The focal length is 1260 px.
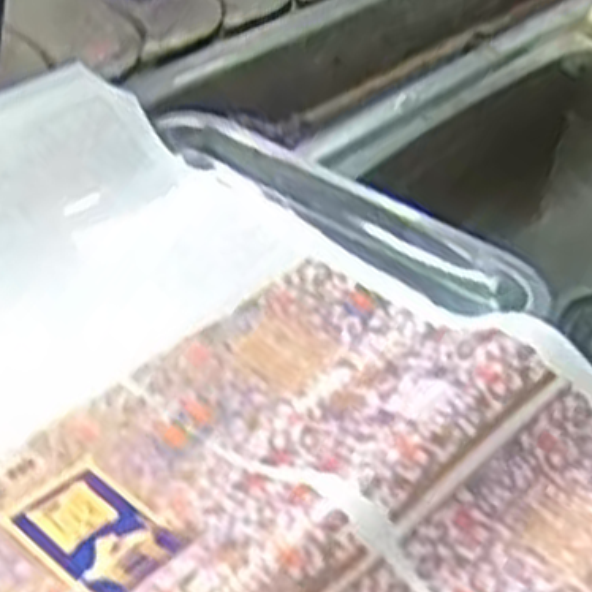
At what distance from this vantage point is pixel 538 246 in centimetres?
101.5

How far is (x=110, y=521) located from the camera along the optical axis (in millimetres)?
485

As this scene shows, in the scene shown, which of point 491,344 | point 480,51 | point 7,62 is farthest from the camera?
point 480,51

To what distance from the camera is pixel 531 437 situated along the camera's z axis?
533 mm

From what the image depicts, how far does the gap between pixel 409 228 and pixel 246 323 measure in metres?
0.106

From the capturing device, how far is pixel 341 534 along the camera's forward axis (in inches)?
18.46

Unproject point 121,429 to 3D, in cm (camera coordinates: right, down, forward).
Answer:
(-7.2, 5.5, 52.1)

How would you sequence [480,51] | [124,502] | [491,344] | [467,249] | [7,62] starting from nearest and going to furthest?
[124,502] → [491,344] → [467,249] → [7,62] → [480,51]

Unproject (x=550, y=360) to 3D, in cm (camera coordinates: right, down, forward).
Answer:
(11.3, 2.8, 56.6)

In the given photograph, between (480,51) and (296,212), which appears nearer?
(296,212)

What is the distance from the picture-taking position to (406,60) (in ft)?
3.065

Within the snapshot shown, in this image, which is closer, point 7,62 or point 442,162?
point 7,62

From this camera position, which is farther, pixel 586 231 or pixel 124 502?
pixel 586 231

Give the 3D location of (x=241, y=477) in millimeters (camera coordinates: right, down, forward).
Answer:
(-22, 72, 505)

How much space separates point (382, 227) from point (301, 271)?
53 mm

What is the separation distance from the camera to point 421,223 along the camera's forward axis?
64.3 cm

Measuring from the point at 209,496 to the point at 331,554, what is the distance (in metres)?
0.060

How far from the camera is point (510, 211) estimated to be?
100.2 cm

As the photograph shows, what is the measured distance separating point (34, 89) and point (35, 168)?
0.055 m

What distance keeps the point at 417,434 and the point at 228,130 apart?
0.848 feet

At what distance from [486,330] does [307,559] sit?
6.37 inches

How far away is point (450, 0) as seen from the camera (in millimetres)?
920

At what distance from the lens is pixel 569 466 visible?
532 mm
